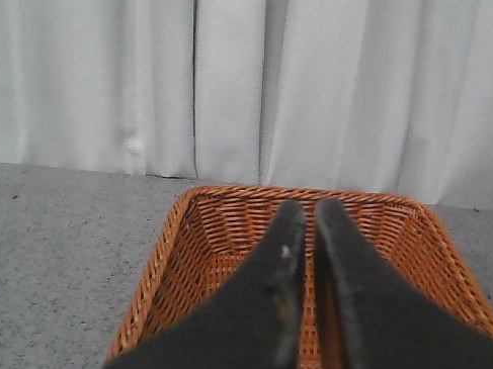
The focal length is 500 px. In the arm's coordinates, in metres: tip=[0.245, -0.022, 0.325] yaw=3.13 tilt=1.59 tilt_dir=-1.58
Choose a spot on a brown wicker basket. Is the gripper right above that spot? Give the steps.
Brown wicker basket: at (215, 223)
Where the gripper would land: below the image
Offset right in the image ≈ -0.054 m
Offset up in the image ≈ 0.320 m
Image right, in the arm's axes = (cos(yaw), sin(yaw)) = (cos(3.13), sin(3.13)) = (-1.000, 0.012)
Image up, in the arm's axes = (-sin(yaw), cos(yaw)) = (-0.012, -1.000)
Move = offset right × image right + offset up × image up = -0.054 × (-1.000, 0.012) + 0.320 × (-0.012, -1.000) = (0.050, -0.321) m
Target = tip + move = (0.245, -0.022) + (0.050, -0.321) = (0.295, -0.343) m
Distance to move = √(0.050² + (-0.321)²) = 0.325 m
Lined up (within 0.02 m)? 0.325 ≥ 0.02, so no
